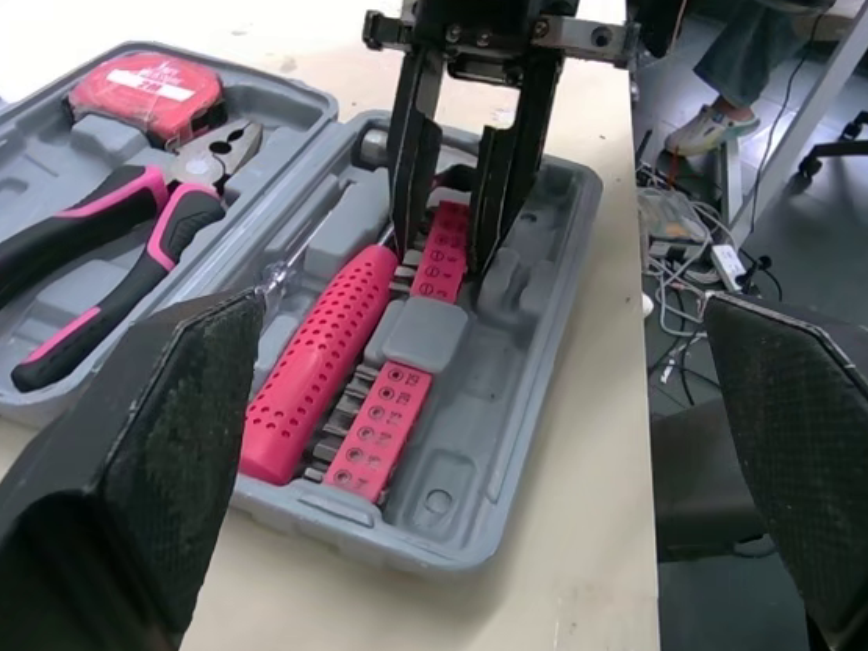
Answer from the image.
(1) Given that the open grey plastic tool case at <455, 501> won't move, must the dotted pink driver handle go left or right to reach it?
[1] left [2] right
Solution: 2
(2) in the photo, does the open grey plastic tool case at <455, 501> have to go down or up to get to the dotted pink driver handle?
[1] down [2] up
Solution: 2
(3) Does the dotted pink driver handle have a width smaller than 32mm?
[1] Yes [2] No
Solution: 1
